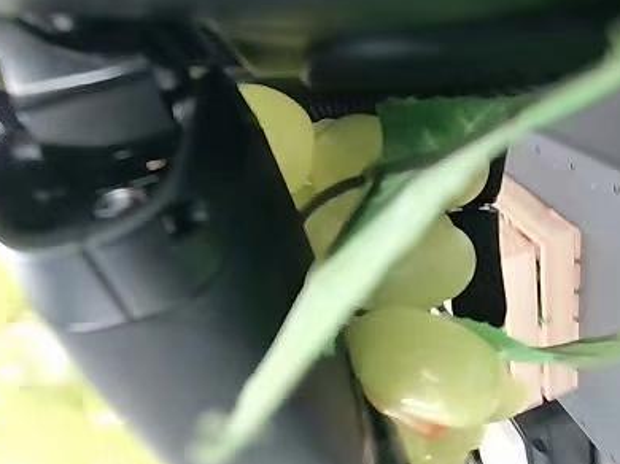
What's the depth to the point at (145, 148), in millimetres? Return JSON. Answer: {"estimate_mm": 56}
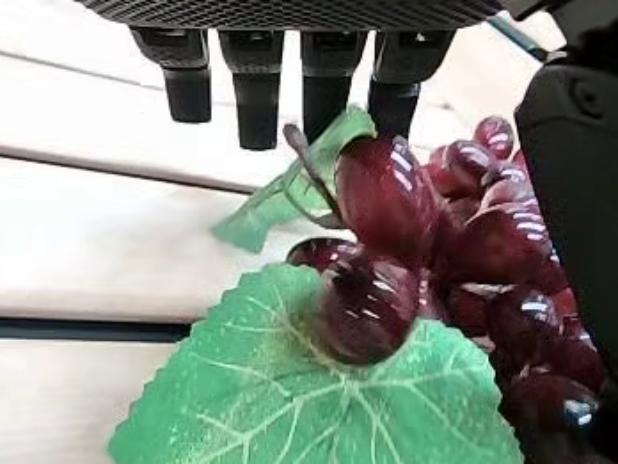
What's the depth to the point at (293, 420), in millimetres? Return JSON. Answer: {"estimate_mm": 89}
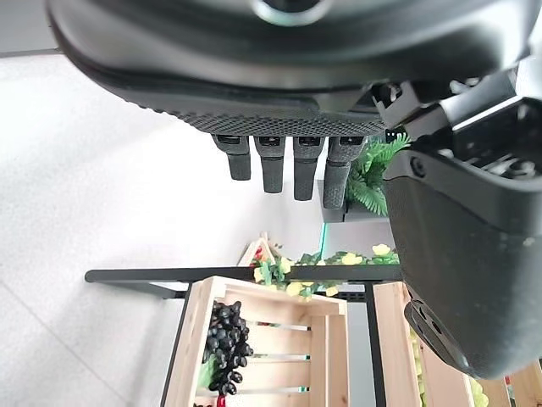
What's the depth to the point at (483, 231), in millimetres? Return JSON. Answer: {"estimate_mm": 55}
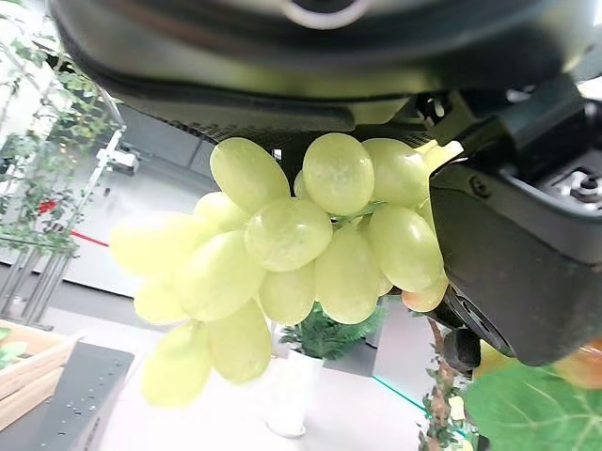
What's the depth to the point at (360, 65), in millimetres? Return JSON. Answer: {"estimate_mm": 47}
